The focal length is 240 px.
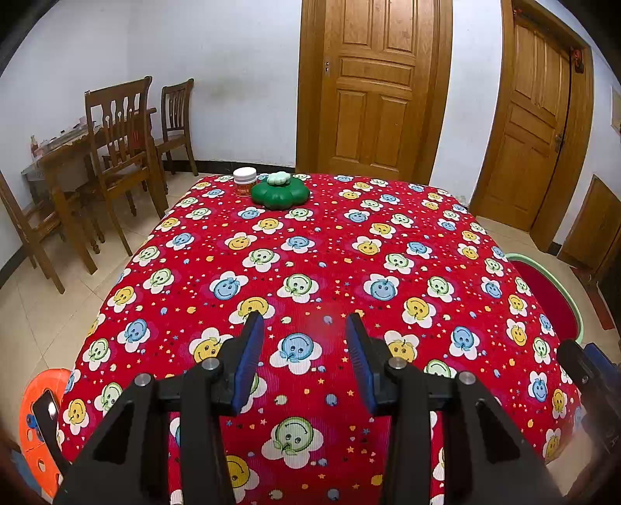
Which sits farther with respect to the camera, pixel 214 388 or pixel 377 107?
pixel 377 107

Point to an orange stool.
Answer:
(28, 401)

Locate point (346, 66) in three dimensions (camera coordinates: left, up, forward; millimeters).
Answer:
(-278, 1370, 1300)

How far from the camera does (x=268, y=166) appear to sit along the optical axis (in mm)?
1788

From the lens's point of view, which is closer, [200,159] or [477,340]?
[477,340]

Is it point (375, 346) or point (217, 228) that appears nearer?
point (375, 346)

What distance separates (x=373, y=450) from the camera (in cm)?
11.9

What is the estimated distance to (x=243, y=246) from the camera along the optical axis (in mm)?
284

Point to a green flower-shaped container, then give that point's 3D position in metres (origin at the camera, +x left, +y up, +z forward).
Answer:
(280,192), at (0.043, 0.099, 0.359)

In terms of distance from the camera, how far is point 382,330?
0.653ft

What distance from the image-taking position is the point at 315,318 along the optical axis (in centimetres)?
20.9

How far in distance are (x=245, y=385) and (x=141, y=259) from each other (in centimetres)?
27.2

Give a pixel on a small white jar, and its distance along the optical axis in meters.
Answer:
(245, 181), 0.378 meters

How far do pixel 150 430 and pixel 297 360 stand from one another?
0.141 metres

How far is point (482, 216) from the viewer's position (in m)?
1.623

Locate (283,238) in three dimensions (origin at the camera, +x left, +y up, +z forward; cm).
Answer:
(3.1, 2.4, 30.4)

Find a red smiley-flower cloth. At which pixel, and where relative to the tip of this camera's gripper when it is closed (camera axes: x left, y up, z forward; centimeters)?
(330, 249), offset (-2.8, 4.4, 15.7)

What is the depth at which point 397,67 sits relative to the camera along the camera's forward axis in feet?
3.873

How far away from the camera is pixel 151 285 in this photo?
22.8 cm

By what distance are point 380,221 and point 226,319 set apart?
25.4 centimetres

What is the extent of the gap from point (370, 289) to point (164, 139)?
7.683 feet
